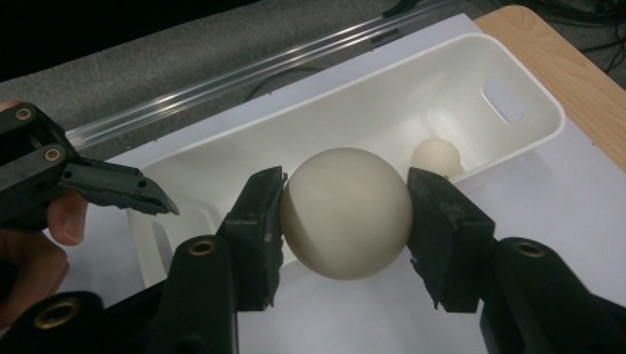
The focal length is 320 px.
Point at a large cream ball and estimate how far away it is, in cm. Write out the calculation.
Location: (321, 219)
Endpoints: (281, 213), (411, 213)
Apparent span = 411 - 281 = 130 px
Physical span ≈ 3.7 cm
Distance = focal length × physical span / apparent span = 320 × 3.7 / 130 = 9.1 cm
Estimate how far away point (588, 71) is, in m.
0.360
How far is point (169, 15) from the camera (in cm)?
107.8
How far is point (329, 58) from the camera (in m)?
1.209
